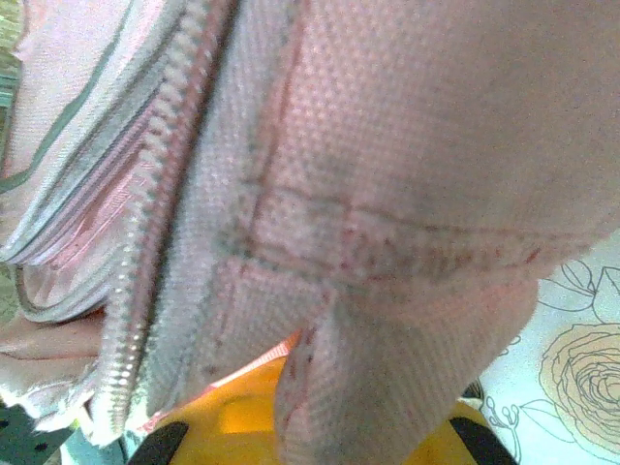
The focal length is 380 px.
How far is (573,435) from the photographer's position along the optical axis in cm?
11.5

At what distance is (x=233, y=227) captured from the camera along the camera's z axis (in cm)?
5.4

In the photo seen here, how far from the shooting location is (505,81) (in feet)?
0.175

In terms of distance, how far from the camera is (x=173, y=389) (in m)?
0.061

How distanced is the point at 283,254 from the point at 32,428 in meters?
0.212

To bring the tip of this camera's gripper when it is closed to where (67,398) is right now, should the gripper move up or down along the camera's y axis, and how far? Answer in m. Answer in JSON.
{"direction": "down", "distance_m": 0.051}

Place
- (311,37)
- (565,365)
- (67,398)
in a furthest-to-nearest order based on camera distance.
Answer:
(67,398) > (565,365) > (311,37)

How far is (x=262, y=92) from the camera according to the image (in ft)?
0.164

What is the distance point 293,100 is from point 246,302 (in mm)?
29

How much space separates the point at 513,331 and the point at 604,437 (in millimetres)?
83

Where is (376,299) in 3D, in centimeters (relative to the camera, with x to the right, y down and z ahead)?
(0.9, 1.0, 5.5)

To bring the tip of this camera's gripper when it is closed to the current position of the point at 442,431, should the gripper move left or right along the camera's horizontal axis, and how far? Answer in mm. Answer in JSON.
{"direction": "right", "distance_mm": 19}

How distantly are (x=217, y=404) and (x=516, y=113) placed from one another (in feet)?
0.228

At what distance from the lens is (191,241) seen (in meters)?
0.056

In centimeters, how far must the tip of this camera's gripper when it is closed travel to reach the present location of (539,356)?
7.6

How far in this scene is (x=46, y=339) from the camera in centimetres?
19.1

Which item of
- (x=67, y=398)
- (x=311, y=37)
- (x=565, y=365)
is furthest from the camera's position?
(x=67, y=398)

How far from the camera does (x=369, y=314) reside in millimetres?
55

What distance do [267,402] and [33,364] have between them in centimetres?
19.2

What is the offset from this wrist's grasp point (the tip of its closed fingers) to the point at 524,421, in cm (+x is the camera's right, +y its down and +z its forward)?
(6.9, 2.7, 3.1)

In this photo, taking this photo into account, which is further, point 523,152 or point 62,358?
point 62,358

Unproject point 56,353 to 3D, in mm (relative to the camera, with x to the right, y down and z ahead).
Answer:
(-135, 64, 197)

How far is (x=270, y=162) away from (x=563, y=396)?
122 mm

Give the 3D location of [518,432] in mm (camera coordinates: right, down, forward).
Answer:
(69, 67, 125)

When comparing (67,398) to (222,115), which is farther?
(67,398)

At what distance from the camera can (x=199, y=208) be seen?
55 millimetres

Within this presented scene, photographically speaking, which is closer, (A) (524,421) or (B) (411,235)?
(B) (411,235)
